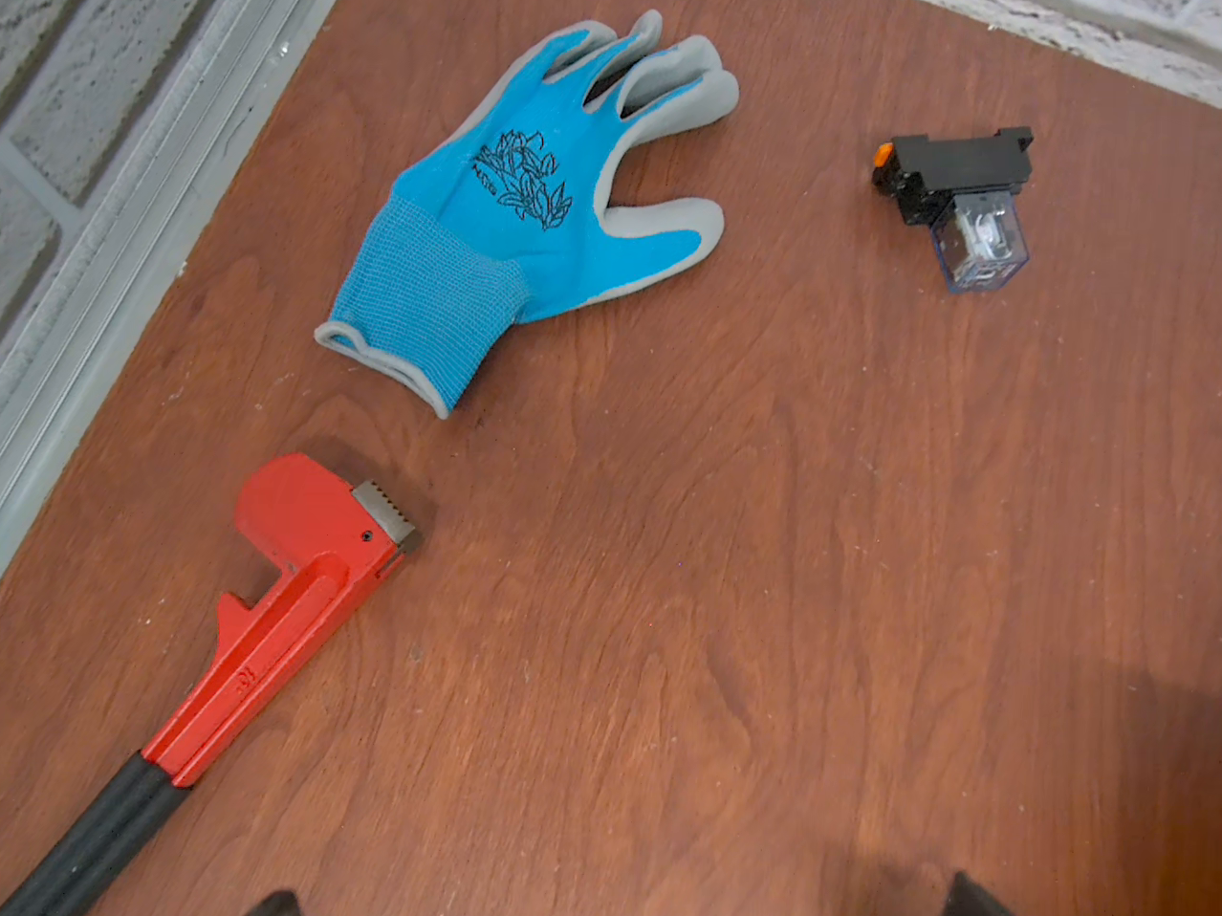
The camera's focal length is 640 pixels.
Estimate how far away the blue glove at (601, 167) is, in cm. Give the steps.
True span ≈ 21.4 cm
Edge pixels: (392, 375), (716, 53)
Span in the image = √((716 - 392)² + (375 - 53)²) = 457 px
Distance from the camera = focal length · true span / span in the image = 640 · 21.4 / 457 = 30.0 cm
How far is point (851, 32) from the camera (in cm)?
35.4
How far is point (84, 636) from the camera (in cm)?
24.4
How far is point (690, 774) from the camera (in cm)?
24.8
